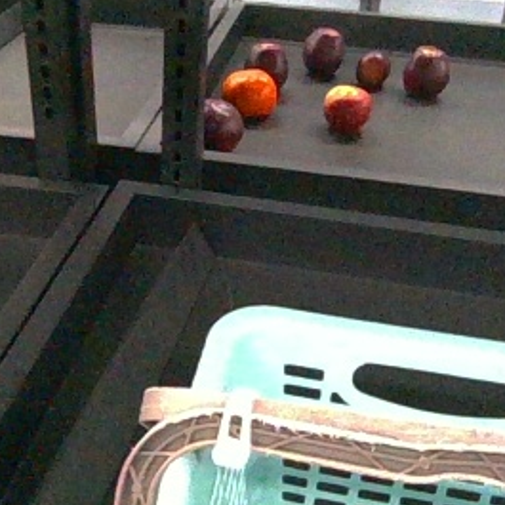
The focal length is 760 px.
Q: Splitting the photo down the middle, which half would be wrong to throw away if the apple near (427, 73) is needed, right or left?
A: Right
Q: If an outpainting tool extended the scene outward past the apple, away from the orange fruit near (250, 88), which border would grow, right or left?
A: Right
